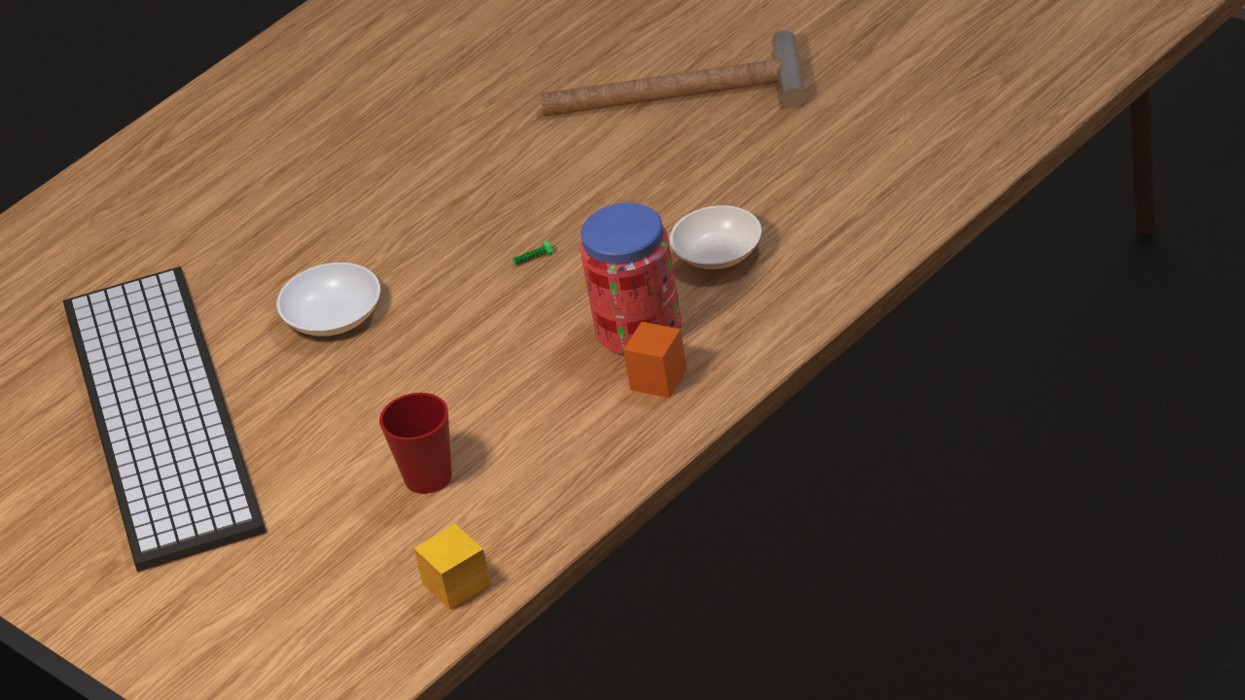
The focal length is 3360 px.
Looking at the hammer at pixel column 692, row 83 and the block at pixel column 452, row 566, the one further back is the hammer.
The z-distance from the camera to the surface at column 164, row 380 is 3.44 m.
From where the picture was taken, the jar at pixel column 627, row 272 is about 3.32 m away.
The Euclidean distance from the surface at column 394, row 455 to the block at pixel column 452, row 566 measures 0.17 m.
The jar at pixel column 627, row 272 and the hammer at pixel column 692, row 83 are 0.44 m apart.
